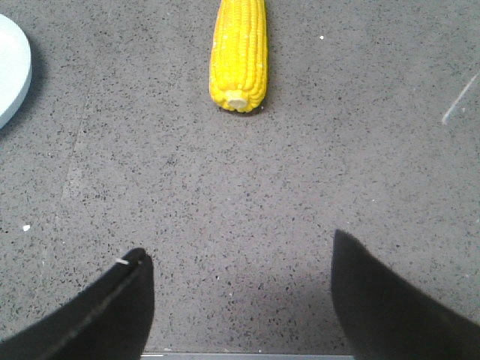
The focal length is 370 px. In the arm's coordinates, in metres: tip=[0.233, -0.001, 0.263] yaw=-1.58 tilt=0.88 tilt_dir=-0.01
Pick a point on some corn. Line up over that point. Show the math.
Corn: pixel (238, 67)
Going straight down, the gripper lands at: (248, 334)
Error right in the image ≈ -0.003 m
Error up in the image ≈ 0.201 m
Image right, in the arm's axes = (cos(yaw), sin(yaw)) = (cos(-1.58), sin(-1.58)) = (-0.009, -1.000)
Image up, in the arm's axes = (-sin(yaw), cos(yaw)) = (1.000, -0.009)
Move = error right · image right + error up · image up = -0.003 · (-0.009, -1.000) + 0.201 · (1.000, -0.009) = (0.201, 0.001) m
Target = tip + move = (0.233, -0.001) + (0.201, 0.001) = (0.434, 0.000) m
Distance to move = √(0.201² + 0.001²) = 0.201 m
Lined up before moving (within 0.02 m)? 0.201 ≥ 0.02, so no
